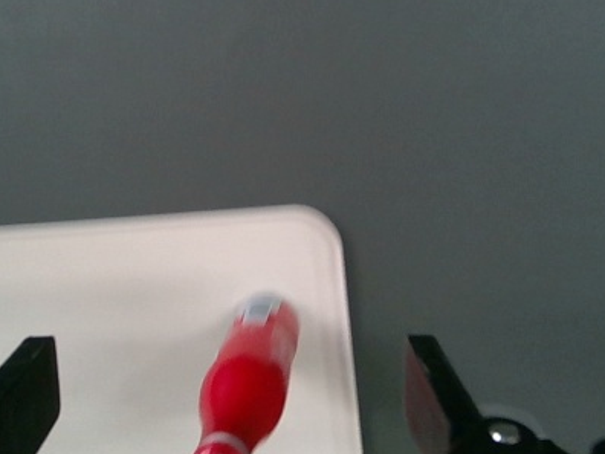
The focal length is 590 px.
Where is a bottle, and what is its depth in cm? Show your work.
Pixel: (246, 381)
Edges: (200, 391), (281, 412)
Apparent size = √((281 − 200)² + (412 − 391)²) = 84 px
Physical size ≈ 4.9 cm
Depth = focal length × physical size / apparent size = 590 × 4.9 / 84 = 34.4 cm
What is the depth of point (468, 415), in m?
0.104
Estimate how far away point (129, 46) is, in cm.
43.7
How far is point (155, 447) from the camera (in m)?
0.474
